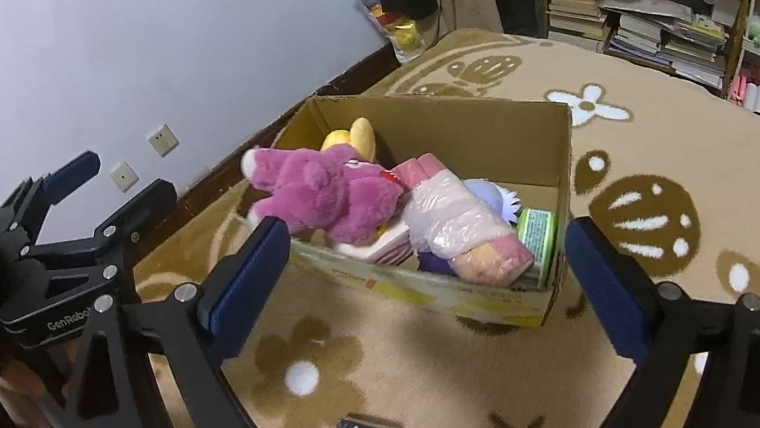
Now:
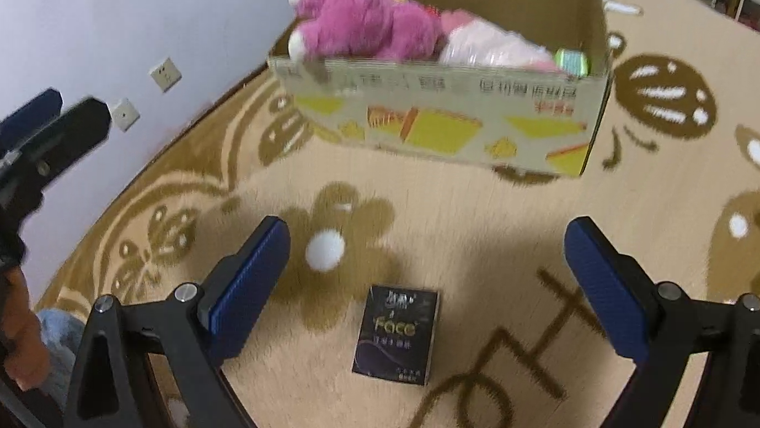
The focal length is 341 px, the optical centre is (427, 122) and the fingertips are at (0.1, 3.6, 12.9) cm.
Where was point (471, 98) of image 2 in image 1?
[422, 286]
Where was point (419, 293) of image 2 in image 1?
out of view
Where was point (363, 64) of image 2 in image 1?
[317, 249]
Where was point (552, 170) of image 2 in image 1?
[512, 323]
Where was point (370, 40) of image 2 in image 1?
[324, 219]
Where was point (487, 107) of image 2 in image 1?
[438, 292]
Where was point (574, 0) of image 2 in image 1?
[549, 141]
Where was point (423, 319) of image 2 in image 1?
out of view
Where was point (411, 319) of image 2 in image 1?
out of view
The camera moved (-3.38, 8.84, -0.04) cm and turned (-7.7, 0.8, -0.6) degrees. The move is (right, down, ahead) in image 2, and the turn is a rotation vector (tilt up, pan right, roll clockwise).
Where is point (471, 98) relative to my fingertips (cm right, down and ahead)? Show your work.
In image 1: (422, 286)
Lens distortion: too large to triangulate
Depth by eye ~ 20.4 cm
Right of the camera = (x - centre x) * depth / focal length = (471 - 427) * 20.4 / 341 = 2.6 cm
Down from the camera = (y - centre y) * depth / focal length = (98 - 122) * 20.4 / 341 = -1.4 cm
From the fingertips = (right, down, depth) - fingertips = (2.6, -1.4, 20.4) - (0.1, 3.6, 12.9) = (2.5, -5.0, 7.5) cm
Between the fingers? no
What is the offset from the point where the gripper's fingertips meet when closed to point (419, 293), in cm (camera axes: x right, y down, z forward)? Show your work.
In image 1: out of view, so can't triangulate
Depth by eye ~ 19.6 cm
Right of the camera ~ -0.5 cm
Down from the camera ~ 10.8 cm
From the fingertips = (right, down, depth) - fingertips = (-0.5, 10.8, 19.6) - (0.1, 3.6, 12.9) = (-0.6, 7.2, 6.7) cm
Between the fingers? no
